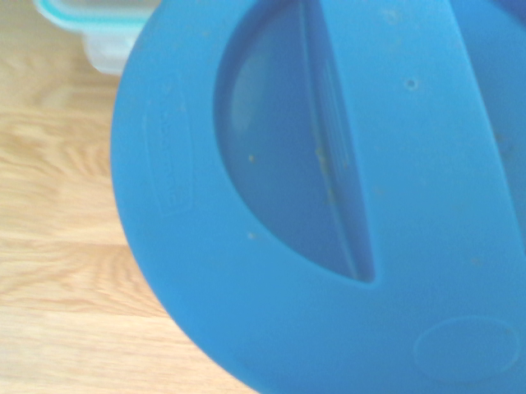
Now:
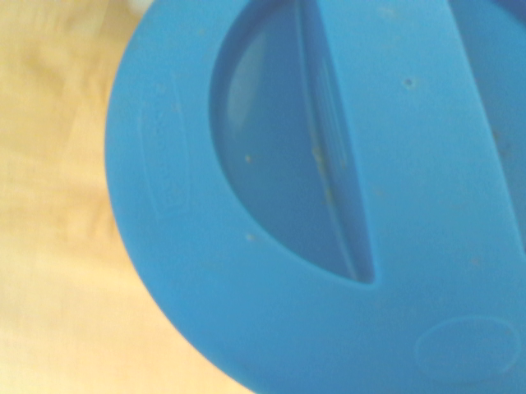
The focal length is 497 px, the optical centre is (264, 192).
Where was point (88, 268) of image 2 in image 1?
[99, 327]
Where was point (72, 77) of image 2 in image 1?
[50, 149]
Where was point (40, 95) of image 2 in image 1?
[22, 172]
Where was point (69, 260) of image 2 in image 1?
[79, 324]
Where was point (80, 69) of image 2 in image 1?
[57, 140]
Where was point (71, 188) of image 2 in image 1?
[69, 254]
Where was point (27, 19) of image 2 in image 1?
out of view
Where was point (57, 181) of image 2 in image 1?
[53, 250]
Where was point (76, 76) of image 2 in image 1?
[53, 148]
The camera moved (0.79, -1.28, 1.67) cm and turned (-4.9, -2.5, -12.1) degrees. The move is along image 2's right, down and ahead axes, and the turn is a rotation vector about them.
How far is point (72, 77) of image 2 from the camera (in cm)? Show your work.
Match in image 1: (50, 149)
Lens distortion: small
With the camera's turn undone = (50, 149) rotated by (4.9, 2.5, 12.1) degrees = (90, 65)
Shift in x = 90 - 72 = 18 px
Pixels from centre = 90 - 264 = -174 px
Depth = (focal length × move right - pixels from centre × move ahead) / shift = (497 × 0.79 - (-174) × 1.67) / 18 = (392.63 - (-290.58)) / 18 = 683.21 / 18 = 38.0 cm
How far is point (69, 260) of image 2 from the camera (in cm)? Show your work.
Match in image 1: (79, 324)
Lens distortion: small
With the camera's turn undone = (79, 324) rotated by (4.9, 2.5, 12.1) degrees = (87, 240)
Shift in y = 240 - 260 = -20 px
Pixels from centre = 240 - 192 = 48 px
Depth = (focal length × move down - pixels from centre × move ahead) / shift = (497 × (-1.28) - 48 × 1.67) / (-20) = (-636.16 - 80.16) / (-20) = -716.32 / (-20) = 35.8 cm
